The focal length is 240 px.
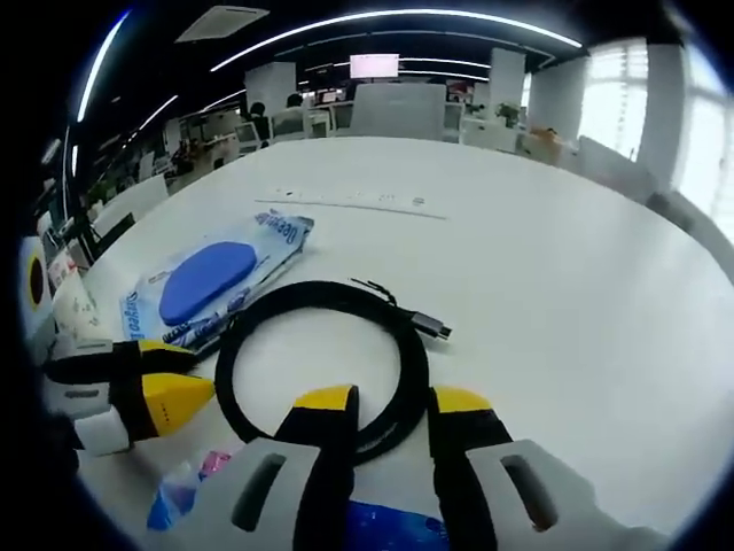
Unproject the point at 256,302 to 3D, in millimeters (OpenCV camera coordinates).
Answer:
(-95, 16, 153)

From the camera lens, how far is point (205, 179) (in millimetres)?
492

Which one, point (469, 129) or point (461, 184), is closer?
point (461, 184)

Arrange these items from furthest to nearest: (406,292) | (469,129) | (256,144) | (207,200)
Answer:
1. (256,144)
2. (469,129)
3. (207,200)
4. (406,292)

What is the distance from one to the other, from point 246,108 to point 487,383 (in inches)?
218.63

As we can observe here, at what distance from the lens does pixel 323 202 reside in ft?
0.991

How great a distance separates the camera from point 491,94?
3.564 meters

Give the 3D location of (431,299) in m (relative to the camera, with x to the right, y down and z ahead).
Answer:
(0.030, 0.014, 0.176)

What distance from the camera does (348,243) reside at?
0.228 meters

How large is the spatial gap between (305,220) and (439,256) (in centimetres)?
12.5

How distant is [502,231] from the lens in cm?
25.4

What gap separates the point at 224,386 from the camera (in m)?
0.111

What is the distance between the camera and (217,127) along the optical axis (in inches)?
125.88

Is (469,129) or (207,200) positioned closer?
(207,200)

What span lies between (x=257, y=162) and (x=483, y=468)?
0.739 meters

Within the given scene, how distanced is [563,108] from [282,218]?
4807mm

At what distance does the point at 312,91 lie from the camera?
2534 millimetres

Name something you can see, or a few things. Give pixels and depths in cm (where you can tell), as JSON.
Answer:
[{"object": "broad white table", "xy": [551, 253], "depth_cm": 22.6}, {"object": "ring", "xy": [323, 358]}]
